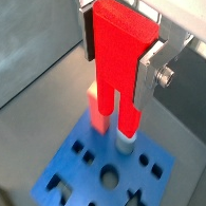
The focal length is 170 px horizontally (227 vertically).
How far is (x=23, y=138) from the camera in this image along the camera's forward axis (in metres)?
0.448

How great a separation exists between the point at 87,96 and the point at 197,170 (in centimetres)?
33.6

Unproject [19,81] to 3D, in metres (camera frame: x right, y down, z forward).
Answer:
(-0.254, -0.048, 0.510)

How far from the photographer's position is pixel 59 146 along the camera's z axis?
437 millimetres

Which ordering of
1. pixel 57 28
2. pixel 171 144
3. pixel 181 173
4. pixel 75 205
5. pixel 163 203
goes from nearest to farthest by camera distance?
pixel 75 205, pixel 163 203, pixel 181 173, pixel 171 144, pixel 57 28

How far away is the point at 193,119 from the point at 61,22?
0.471 metres

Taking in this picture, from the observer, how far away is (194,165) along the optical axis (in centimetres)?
40.9

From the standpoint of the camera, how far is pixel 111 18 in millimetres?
121

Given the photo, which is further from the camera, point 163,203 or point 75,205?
point 163,203

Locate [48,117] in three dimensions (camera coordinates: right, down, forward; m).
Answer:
(-0.156, 0.032, 0.475)

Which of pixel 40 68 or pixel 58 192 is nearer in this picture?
pixel 58 192

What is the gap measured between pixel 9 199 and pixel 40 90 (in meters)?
0.240

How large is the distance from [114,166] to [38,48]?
0.373 m

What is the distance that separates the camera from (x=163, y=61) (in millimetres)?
98

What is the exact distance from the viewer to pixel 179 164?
41.1cm

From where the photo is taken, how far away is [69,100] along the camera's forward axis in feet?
1.636

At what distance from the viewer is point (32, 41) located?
523mm

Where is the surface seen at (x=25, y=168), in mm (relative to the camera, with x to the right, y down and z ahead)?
(-192, 123, 414)

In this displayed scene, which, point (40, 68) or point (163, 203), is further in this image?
point (40, 68)

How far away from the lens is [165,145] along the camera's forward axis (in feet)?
1.421

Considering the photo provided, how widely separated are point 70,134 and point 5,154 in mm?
181

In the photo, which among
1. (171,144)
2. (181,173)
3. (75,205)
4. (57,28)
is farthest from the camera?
(57,28)

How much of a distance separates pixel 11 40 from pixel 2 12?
0.060m
